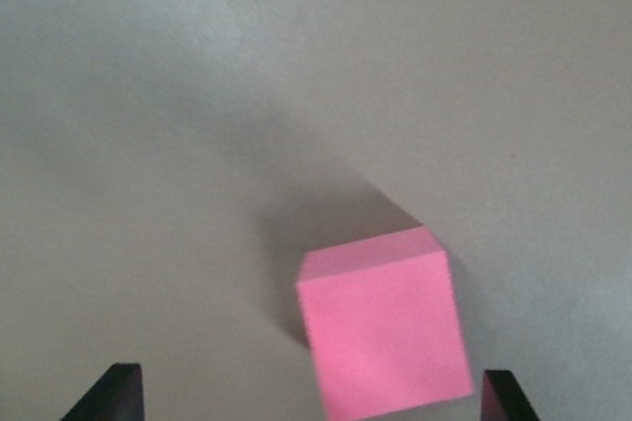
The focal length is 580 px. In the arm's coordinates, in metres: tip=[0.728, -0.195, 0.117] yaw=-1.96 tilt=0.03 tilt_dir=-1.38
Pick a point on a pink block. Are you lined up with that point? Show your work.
Pink block: pixel (376, 296)
Where the gripper would land: (319, 328)
Offset right in the image ≈ 0.022 m
Offset up in the image ≈ 0.011 m
Image right, in the arm's axes = (cos(yaw), sin(yaw)) = (cos(-1.96), sin(-1.96)) = (-0.379, -0.925)
Image up, in the arm's axes = (-sin(yaw), cos(yaw)) = (0.925, -0.379)
Move = offset right * image right + offset up * image up = 0.022 * (-0.379, -0.925) + 0.011 * (0.925, -0.379) = (0.002, -0.025) m
Target = tip + move = (0.728, -0.195) + (0.002, -0.025) = (0.730, -0.220) m
Distance to move = sqrt(0.002^2 + (-0.025)^2) = 0.025 m
Lined up (within 0.02 m)? 0.025 >= 0.02, so no
